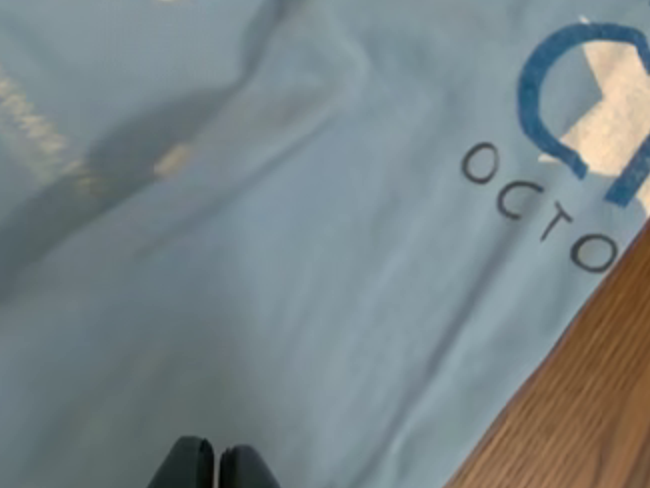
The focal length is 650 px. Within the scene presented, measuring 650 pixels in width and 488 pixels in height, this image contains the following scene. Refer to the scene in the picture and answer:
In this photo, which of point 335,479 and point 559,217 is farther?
point 559,217

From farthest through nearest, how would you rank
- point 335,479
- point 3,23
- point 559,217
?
point 559,217, point 335,479, point 3,23

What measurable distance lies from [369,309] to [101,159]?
96 millimetres

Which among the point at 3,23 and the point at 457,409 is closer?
the point at 3,23

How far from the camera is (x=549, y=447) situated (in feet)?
0.748

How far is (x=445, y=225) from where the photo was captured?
221mm

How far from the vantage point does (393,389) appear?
0.697 ft

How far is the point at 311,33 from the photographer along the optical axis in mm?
211

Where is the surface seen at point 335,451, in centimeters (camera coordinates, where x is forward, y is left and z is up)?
(20.6, -0.2, -6.4)

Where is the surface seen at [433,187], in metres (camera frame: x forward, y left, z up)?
(0.220, -0.034, 0.019)

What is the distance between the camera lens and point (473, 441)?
0.721ft

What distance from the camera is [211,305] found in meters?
0.197

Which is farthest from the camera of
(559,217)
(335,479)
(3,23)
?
(559,217)

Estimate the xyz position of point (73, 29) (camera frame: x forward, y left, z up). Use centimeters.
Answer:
(18.8, 7.7, 6.6)

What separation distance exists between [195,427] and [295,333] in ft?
0.137

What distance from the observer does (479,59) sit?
8.98 inches

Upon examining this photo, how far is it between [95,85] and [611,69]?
0.176 metres

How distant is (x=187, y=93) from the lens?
7.80 inches

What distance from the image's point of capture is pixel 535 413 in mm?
227

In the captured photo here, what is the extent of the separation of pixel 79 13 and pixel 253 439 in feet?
0.464

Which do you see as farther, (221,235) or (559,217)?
(559,217)

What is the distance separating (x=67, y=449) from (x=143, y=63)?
119 mm
